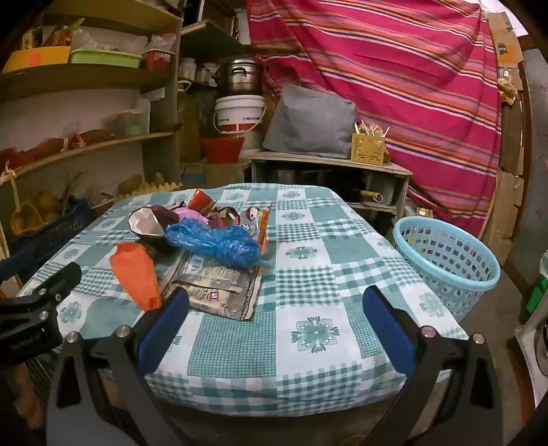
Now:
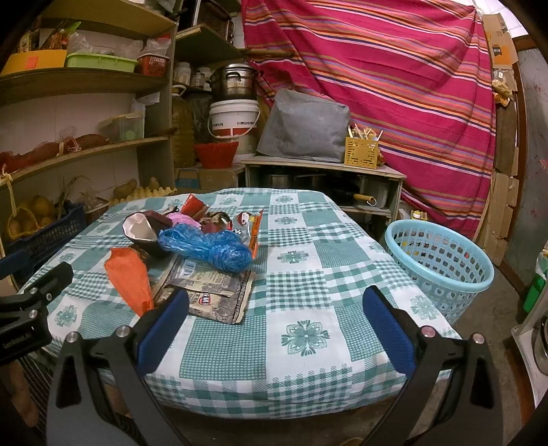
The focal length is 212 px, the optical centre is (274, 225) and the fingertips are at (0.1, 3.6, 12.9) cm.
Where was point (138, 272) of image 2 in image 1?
[144, 267]
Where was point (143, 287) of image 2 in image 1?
[150, 282]
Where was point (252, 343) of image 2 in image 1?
[262, 339]
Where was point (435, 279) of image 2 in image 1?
[442, 276]
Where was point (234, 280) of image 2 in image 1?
[242, 276]
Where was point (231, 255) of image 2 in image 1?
[241, 251]
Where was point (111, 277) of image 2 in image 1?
[117, 272]
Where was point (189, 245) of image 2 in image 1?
[197, 240]
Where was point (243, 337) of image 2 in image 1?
[252, 333]
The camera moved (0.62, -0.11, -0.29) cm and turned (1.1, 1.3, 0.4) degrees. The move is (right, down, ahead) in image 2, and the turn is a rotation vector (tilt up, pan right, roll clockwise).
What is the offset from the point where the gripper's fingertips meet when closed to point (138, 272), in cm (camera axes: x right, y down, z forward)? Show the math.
Same point in image 1: (144, 267)
Lens distortion: too large to triangulate
Depth by eye ≈ 22.7 cm
Right of the camera ≈ -17.6 cm
Down from the camera ≈ 6.1 cm
From the fingertips = (right, down, depth) - fingertips = (-17.6, 6.1, 22.7) - (0.1, 3.6, 12.9) = (-17.7, 2.5, 9.8) cm
Between the fingers? no
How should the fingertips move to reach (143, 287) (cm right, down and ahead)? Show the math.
Same point in image 1: (150, 282)
Lens distortion: too large to triangulate
Depth by eye ≈ 20.7 cm
Right of the camera ≈ -15.6 cm
Down from the camera ≈ 7.4 cm
From the fingertips = (right, down, depth) - fingertips = (-15.6, 7.4, 20.7) - (0.1, 3.6, 12.9) = (-15.7, 3.8, 7.8) cm
Between the fingers? no
